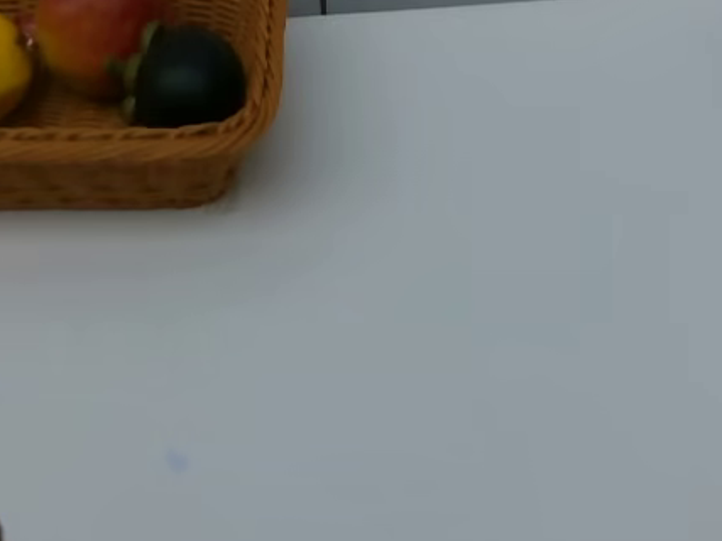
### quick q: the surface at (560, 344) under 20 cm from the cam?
no

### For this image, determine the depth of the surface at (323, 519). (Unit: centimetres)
about 41.3 cm

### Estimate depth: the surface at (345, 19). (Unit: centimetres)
about 67.0 cm

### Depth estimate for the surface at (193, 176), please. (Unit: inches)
about 20.3 in

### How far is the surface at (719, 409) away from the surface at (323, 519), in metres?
about 0.180 m

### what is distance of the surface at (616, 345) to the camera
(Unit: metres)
about 0.474 m

